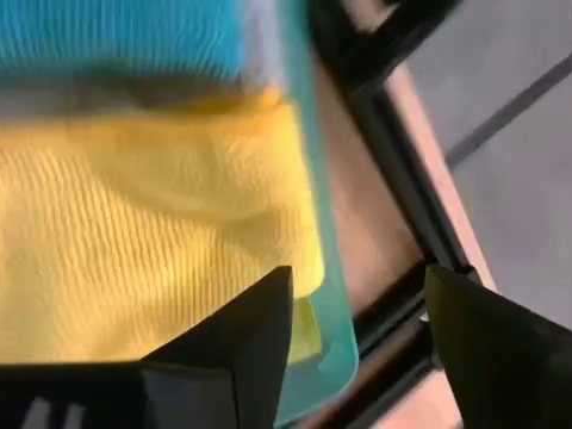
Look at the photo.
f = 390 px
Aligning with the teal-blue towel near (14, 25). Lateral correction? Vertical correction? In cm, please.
left 8.6cm, up 6.6cm
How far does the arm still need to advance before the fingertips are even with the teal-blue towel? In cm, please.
about 0.6cm
